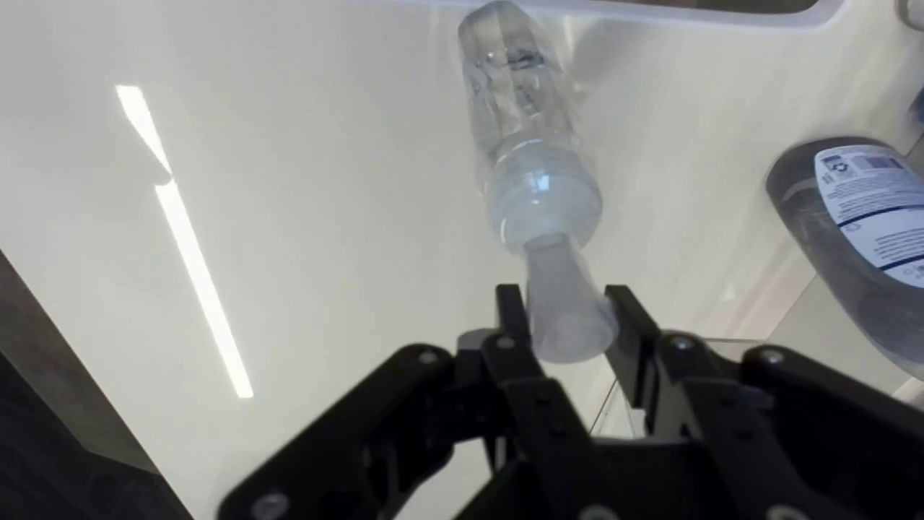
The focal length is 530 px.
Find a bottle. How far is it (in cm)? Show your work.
Location: (540, 192)
Edge pixels: (484, 197), (591, 165)
Span in pixels = √((591 - 484)² + (197 - 165)²) = 112 px
Real span ≈ 4.0 cm
Distance = focal length · real span / span in pixels = 530 · 4.0 / 112 = 18.9 cm
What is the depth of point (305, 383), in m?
0.502
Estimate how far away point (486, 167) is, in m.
0.203
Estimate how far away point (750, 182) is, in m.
0.340
